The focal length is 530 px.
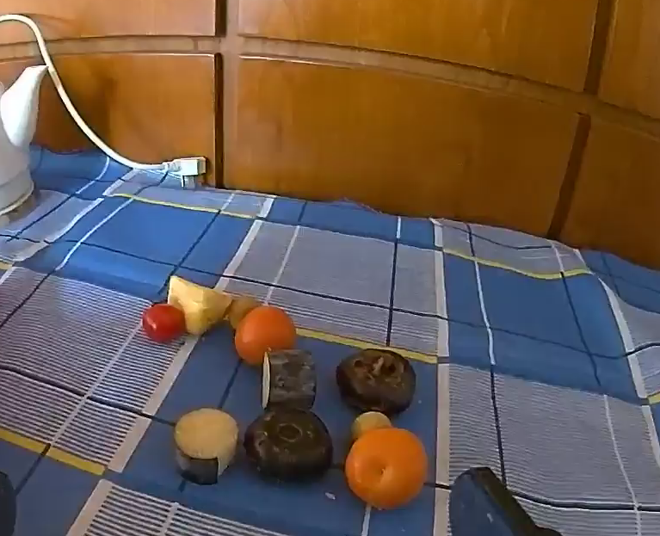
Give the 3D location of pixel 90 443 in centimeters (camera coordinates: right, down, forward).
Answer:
(-12.8, 9.5, 25.5)

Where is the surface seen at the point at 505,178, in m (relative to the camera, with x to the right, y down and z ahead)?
(0.193, -0.098, 0.550)

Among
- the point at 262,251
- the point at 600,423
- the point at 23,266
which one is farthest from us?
the point at 262,251

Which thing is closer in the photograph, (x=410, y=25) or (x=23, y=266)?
(x=23, y=266)

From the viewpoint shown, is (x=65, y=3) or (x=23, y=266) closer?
(x=23, y=266)

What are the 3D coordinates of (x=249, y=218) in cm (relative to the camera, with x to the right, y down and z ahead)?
(-7.6, -4.7, 50.3)

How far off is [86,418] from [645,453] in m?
0.37

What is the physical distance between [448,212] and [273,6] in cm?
28.6

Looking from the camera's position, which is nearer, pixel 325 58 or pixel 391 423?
pixel 391 423

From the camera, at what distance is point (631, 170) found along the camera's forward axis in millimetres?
522

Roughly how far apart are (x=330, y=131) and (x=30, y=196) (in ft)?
1.09

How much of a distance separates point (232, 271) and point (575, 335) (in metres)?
0.29

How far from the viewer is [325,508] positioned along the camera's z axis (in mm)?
248

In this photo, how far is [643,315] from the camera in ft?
1.51

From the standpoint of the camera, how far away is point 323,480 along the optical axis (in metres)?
0.26

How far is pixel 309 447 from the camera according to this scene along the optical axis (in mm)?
257

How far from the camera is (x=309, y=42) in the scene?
0.51 metres

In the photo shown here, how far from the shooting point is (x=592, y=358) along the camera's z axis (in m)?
0.39

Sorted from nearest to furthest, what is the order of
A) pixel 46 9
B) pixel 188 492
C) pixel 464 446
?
pixel 188 492
pixel 464 446
pixel 46 9

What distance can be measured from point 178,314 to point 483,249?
310mm

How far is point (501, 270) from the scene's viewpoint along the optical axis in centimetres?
48.4

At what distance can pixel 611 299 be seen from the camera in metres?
0.43

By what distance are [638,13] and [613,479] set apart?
443mm
